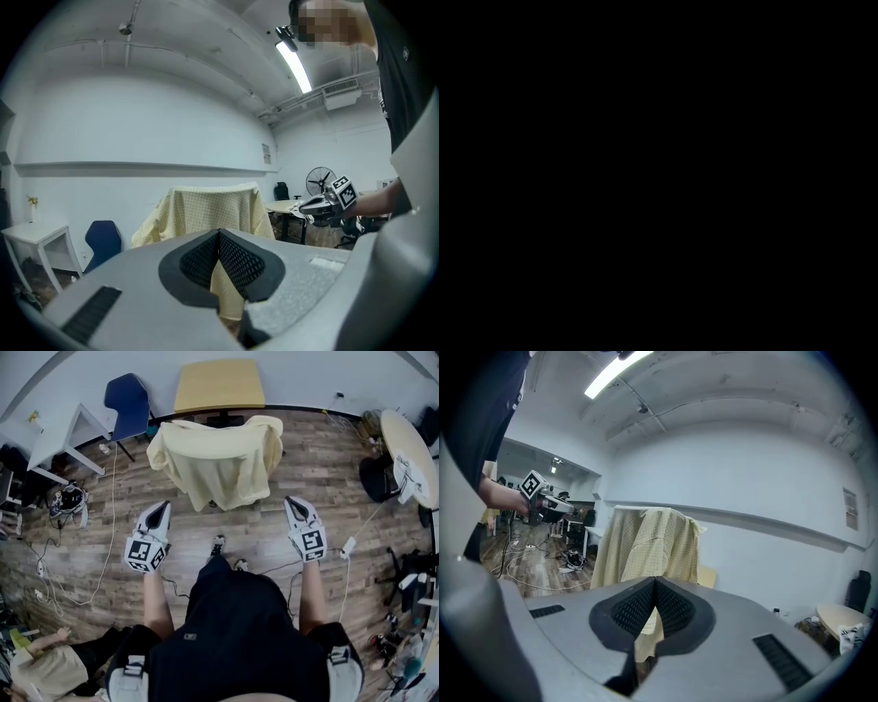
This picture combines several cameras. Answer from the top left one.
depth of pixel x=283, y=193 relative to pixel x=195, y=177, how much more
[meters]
1.20 m
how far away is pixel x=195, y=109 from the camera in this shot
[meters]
1.53 m
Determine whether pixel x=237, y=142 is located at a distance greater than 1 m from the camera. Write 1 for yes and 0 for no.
1
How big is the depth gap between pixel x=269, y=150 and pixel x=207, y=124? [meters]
1.22 m
